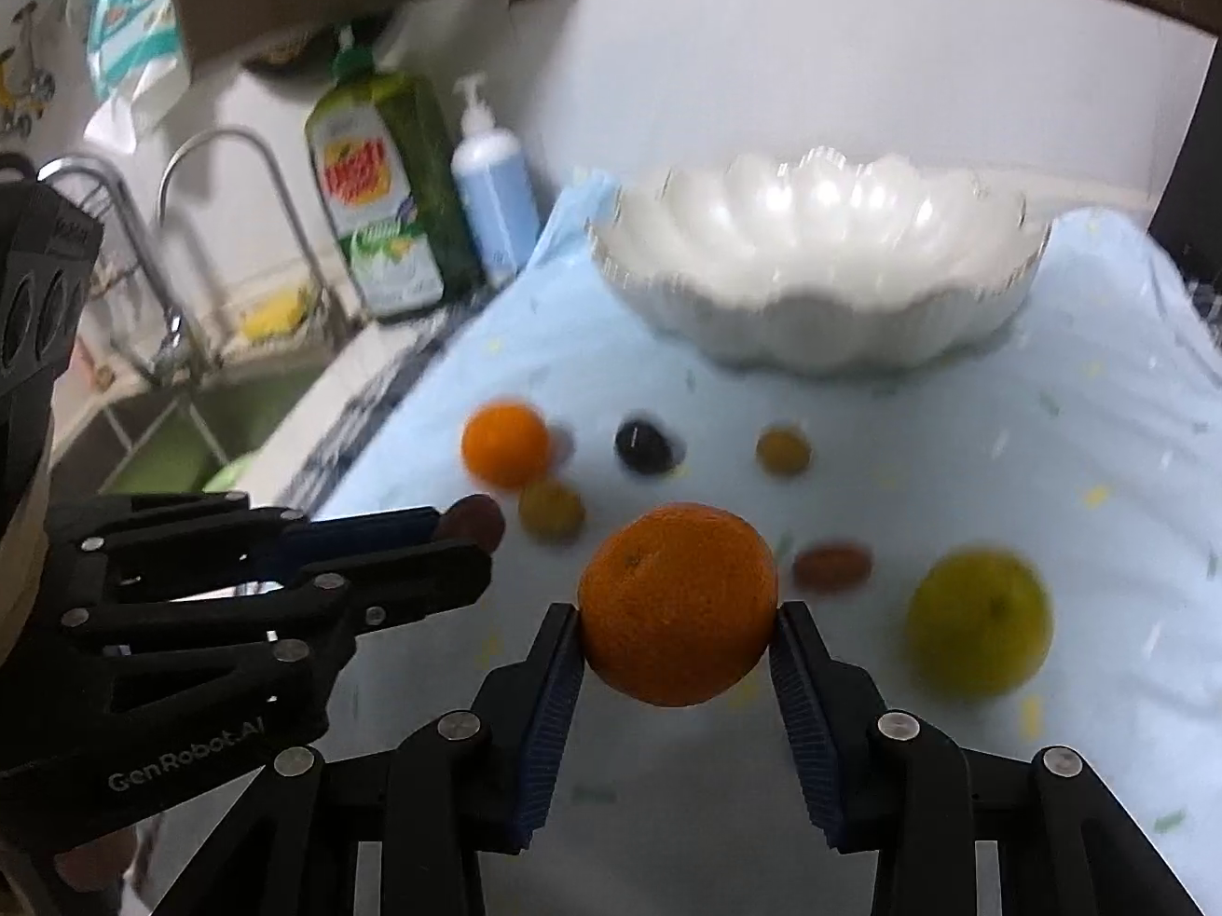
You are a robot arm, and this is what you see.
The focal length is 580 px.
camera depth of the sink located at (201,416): 55.2 cm
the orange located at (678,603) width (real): 4.1 cm
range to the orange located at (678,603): 10.5 cm
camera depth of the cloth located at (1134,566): 17.4 cm
